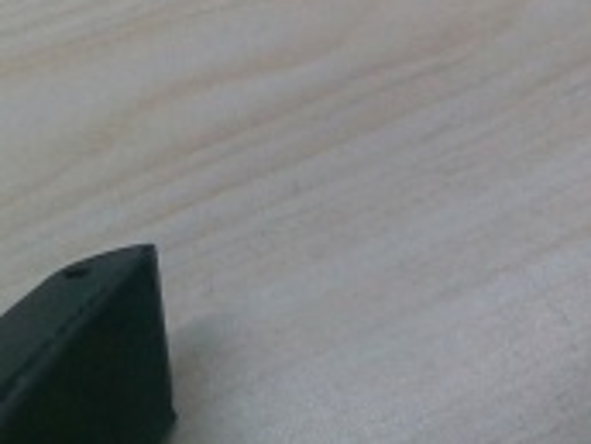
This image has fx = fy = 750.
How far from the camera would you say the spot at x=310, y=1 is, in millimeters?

138 millimeters.

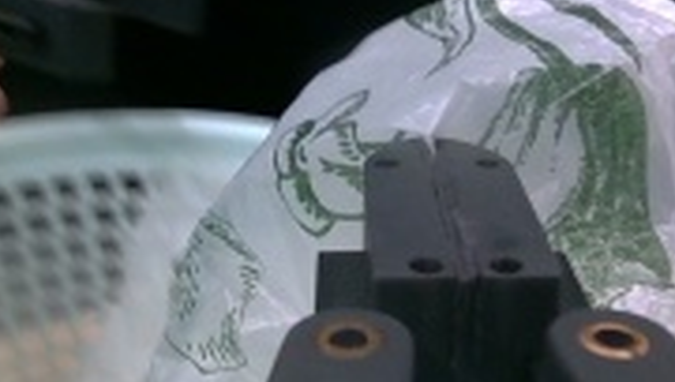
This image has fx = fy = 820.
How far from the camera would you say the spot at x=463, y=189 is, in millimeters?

105 millimeters.

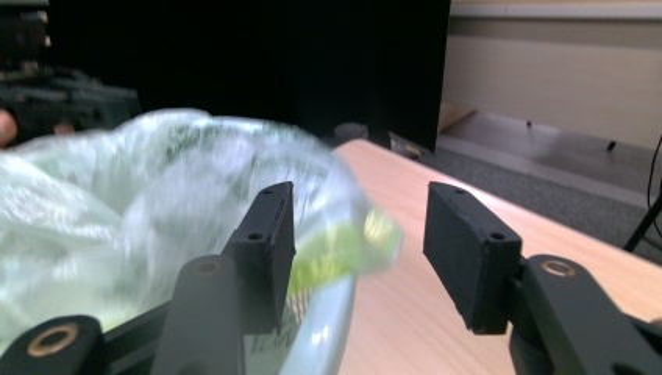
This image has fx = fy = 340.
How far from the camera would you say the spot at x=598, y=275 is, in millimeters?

377 millimeters.

